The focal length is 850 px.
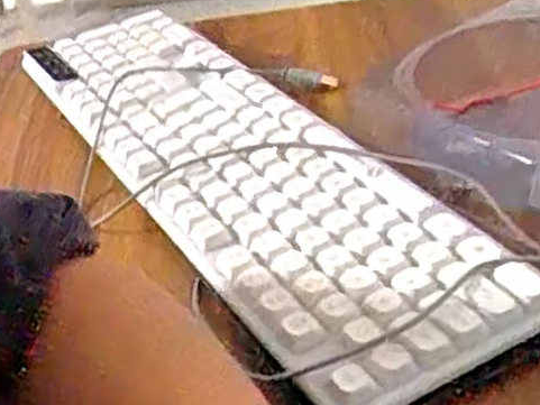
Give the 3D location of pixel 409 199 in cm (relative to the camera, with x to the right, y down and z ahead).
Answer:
(7.0, -0.2, 43.6)

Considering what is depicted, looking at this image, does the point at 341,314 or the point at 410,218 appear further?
the point at 410,218

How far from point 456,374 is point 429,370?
0.012 metres

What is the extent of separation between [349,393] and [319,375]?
0.017 m

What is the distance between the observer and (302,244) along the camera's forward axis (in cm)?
41.9

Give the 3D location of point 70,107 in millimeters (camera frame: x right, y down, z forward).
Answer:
(-134, -64, 566)

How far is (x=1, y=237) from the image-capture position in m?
0.283

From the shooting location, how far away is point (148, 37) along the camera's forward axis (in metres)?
0.640

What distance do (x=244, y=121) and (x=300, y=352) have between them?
0.195 metres

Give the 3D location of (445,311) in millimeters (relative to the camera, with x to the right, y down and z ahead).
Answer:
(74, 46, 370)

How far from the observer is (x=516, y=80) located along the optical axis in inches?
21.52

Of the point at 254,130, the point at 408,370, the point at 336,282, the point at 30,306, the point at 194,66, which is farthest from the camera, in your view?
the point at 194,66

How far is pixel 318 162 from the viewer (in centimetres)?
47.1

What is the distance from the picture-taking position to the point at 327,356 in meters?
0.356

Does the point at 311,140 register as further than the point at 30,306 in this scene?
Yes

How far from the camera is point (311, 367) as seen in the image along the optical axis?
1.168 ft

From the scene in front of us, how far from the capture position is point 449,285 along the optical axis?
1.254 ft

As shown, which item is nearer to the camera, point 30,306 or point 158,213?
point 30,306

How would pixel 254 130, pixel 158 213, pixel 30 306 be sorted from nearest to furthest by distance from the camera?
pixel 30 306 < pixel 158 213 < pixel 254 130

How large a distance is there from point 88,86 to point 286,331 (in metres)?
0.284

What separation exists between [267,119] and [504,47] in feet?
0.524

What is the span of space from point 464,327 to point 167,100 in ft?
0.881

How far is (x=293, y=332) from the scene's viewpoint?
369 millimetres
